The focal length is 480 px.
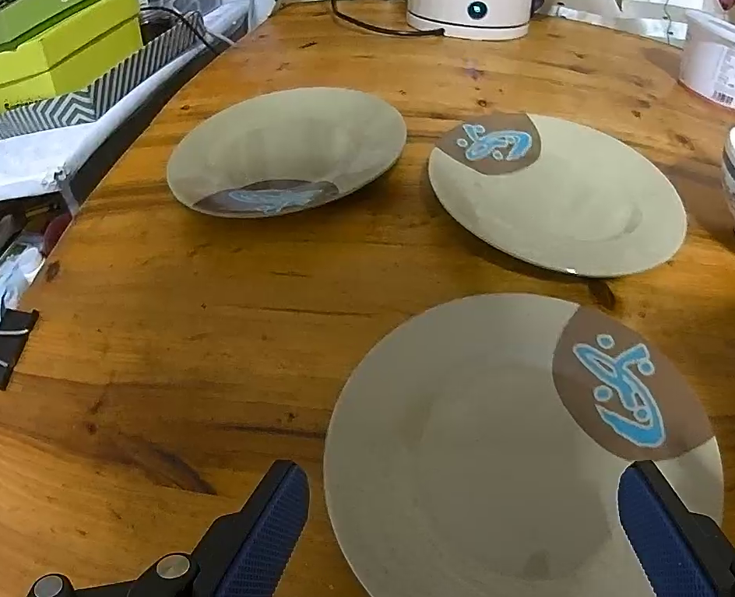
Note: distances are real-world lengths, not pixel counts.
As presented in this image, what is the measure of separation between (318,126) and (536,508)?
0.262 metres

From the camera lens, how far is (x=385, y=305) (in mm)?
217

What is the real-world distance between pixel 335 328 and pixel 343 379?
0.026m

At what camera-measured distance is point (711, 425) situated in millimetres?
149

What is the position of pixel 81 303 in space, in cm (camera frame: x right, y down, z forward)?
(-16.1, -0.1, 23.3)

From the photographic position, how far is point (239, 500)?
0.531 feet

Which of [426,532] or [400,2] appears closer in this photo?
[426,532]

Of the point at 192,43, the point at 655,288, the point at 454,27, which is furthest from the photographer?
the point at 192,43

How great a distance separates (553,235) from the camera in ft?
0.761

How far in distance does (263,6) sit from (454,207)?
63.0 cm

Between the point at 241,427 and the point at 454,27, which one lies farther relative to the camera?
the point at 454,27

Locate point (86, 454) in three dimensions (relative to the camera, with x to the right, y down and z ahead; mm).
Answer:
(-126, 63, 175)

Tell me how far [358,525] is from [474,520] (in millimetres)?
40

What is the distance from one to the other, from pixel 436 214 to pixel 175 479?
184 mm

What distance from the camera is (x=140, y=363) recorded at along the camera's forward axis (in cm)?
20.4

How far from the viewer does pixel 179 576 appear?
0.229 ft

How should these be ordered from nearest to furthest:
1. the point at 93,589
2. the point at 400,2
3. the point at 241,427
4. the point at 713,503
the point at 93,589 < the point at 713,503 < the point at 241,427 < the point at 400,2

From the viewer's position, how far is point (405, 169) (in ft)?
0.940

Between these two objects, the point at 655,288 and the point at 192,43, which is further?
the point at 192,43

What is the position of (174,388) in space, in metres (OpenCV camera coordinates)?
(-0.086, 0.037, 0.195)

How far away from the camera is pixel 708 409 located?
16.8 centimetres

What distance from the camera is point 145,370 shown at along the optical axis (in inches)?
7.94

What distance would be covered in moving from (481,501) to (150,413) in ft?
0.459
